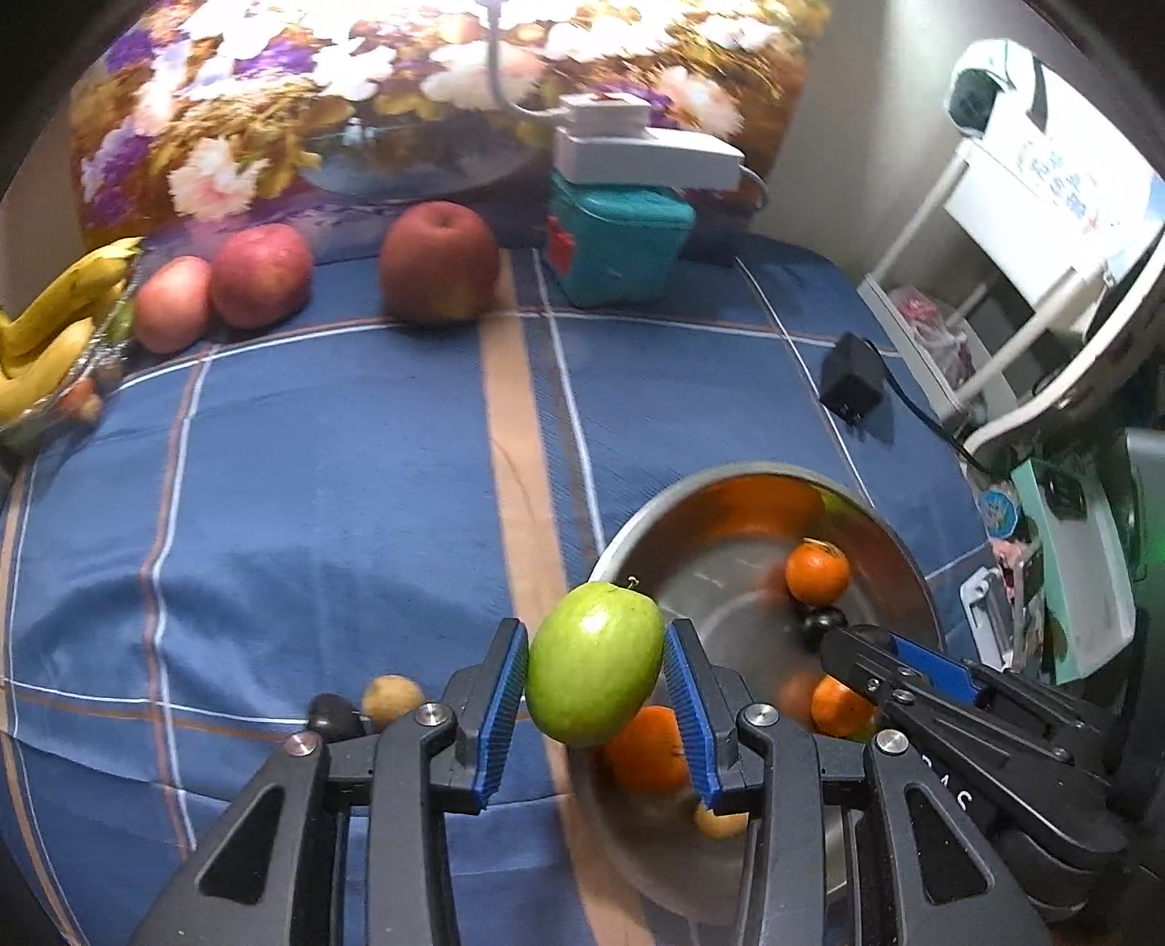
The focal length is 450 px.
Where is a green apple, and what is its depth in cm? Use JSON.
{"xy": [596, 652], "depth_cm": 10.9}
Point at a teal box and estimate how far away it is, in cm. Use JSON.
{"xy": [612, 238], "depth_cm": 23.6}
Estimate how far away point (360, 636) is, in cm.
17.3
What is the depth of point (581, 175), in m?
0.209
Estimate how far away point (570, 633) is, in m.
0.113
